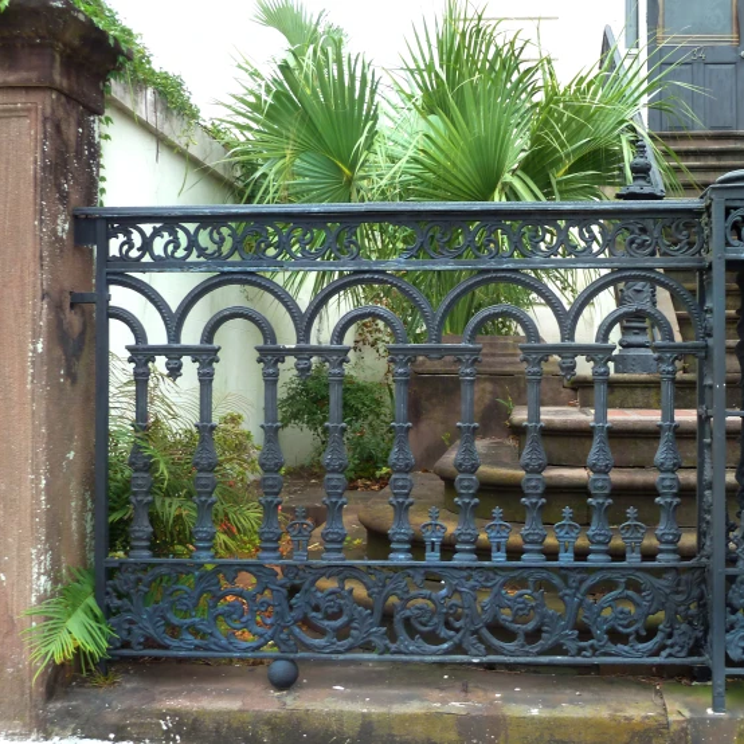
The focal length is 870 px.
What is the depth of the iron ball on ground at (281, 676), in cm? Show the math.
Edges: (267, 674), (298, 674)
Physical size ≈ 10.0 cm
Size in pixels = 298 - 267 = 31 px
Distance from the camera = focal length × physical size / size in pixels = 870 × 10.0 / 31 = 280.6 cm
